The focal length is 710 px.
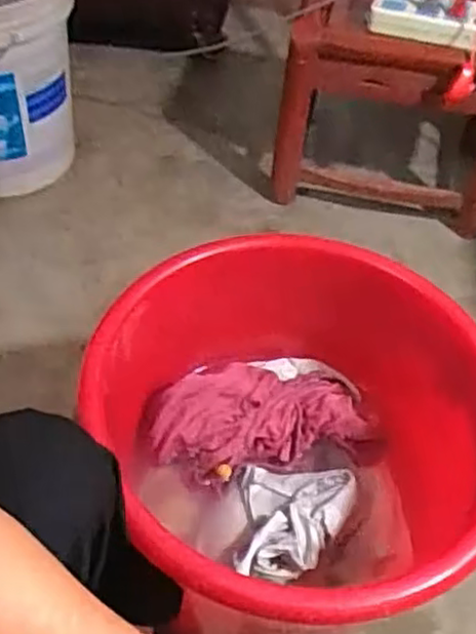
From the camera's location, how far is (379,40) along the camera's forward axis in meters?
1.057

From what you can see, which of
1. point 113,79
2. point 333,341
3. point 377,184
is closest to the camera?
point 333,341

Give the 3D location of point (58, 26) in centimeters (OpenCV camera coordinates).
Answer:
(-25.7, -41.7, 102.8)

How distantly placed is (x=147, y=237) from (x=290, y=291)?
19.09 inches

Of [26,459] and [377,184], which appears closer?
[26,459]

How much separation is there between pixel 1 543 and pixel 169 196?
3.019 ft

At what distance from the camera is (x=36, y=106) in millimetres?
1098

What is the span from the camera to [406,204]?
1.237 metres

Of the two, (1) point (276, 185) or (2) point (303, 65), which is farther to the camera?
(1) point (276, 185)

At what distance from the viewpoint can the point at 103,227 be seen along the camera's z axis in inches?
46.09

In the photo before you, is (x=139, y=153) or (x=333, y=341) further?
(x=139, y=153)

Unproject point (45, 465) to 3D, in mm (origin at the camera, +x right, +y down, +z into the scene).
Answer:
(-125, 96, 456)

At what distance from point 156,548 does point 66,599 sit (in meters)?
0.136

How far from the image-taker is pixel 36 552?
0.371m

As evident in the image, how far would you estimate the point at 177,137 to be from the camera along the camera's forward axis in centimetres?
138.4

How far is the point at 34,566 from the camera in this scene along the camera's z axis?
362 mm

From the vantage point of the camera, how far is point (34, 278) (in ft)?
3.550

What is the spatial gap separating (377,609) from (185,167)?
94.9 centimetres

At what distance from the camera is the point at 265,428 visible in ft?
2.379

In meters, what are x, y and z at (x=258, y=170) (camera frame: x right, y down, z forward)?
(0.036, -0.269, 1.326)

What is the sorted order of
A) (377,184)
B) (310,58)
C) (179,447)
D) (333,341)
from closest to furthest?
(179,447)
(333,341)
(310,58)
(377,184)

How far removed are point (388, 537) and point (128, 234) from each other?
0.676 m

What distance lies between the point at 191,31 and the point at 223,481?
3.272ft
